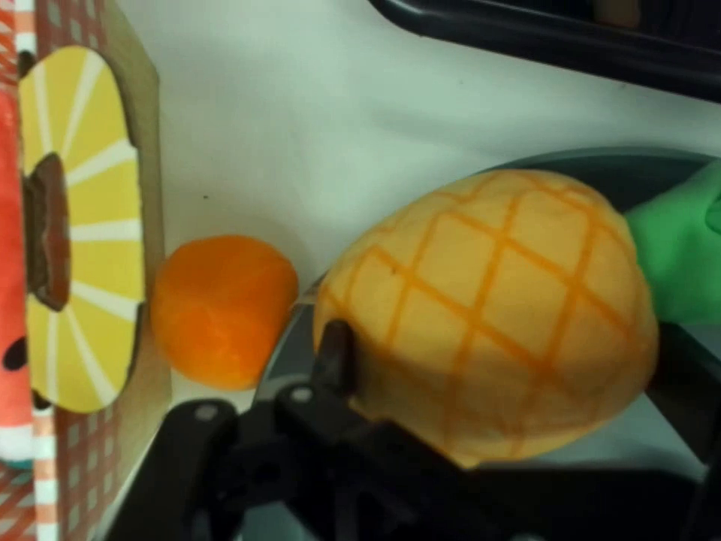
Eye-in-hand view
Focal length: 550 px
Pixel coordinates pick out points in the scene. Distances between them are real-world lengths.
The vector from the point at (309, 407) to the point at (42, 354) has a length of 0.065 metres.
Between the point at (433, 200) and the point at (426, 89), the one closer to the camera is the point at (433, 200).
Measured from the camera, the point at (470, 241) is 0.137 metres away.
